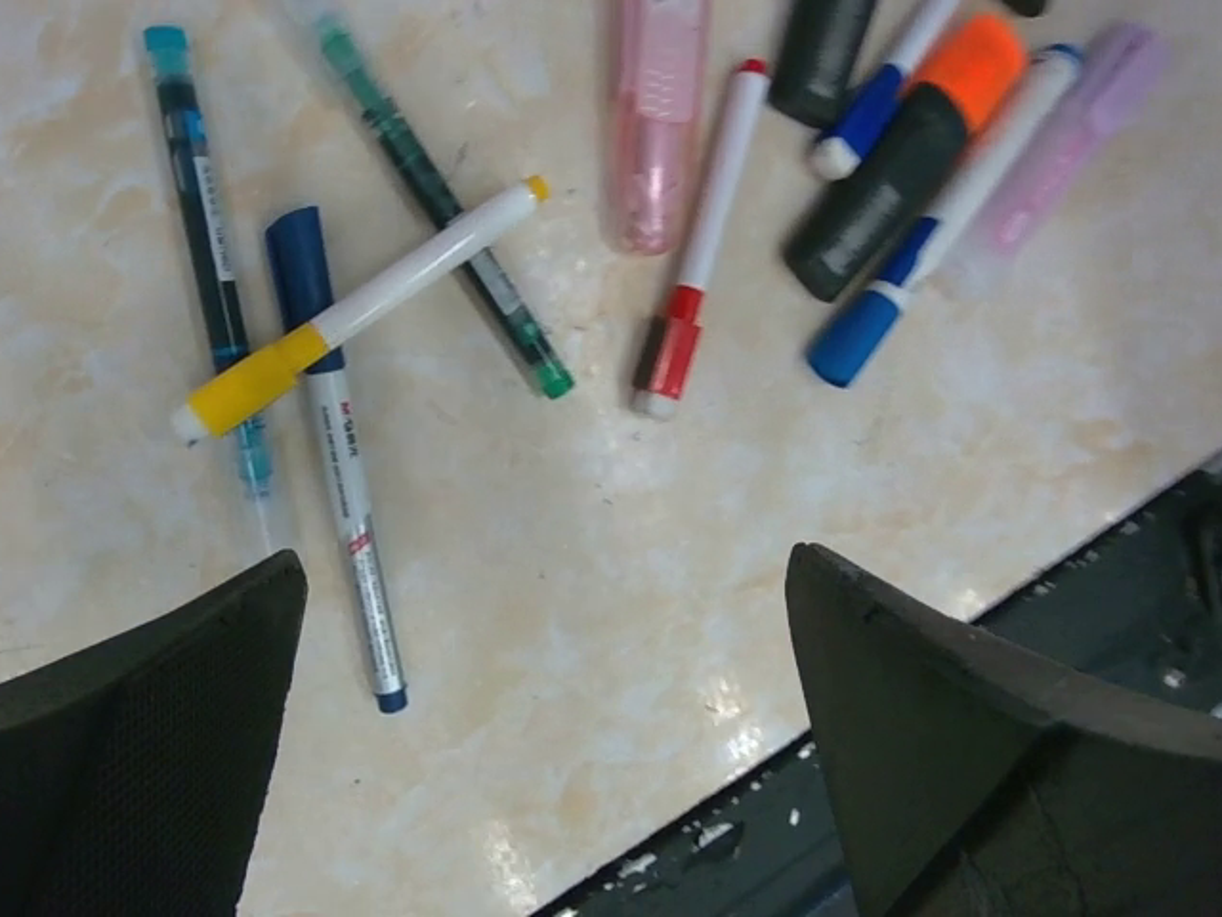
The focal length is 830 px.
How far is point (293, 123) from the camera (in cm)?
21.2
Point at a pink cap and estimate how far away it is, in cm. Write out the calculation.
Position in the image: (669, 62)
Endpoints: (616, 123), (696, 128)
Apparent size = sqrt((696 - 616)^2 + (128 - 123)^2) = 80 px
Actual size: about 2.4 cm
Distance from the camera = focal length * actual size / apparent size = 830 * 2.4 / 80 = 24.9 cm
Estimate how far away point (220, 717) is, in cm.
10.8
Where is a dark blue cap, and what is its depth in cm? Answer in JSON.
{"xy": [296, 262], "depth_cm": 20.9}
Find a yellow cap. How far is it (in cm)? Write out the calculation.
Position in the image: (258, 381)
Endpoints: (198, 420), (322, 338)
Apparent size = sqrt((322 - 198)^2 + (420 - 338)^2) = 149 px
Actual size: about 3.5 cm
Distance from the camera = focal length * actual size / apparent size = 830 * 3.5 / 149 = 19.5 cm
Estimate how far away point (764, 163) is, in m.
0.261
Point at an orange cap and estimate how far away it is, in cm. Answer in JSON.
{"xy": [972, 67], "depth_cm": 26.4}
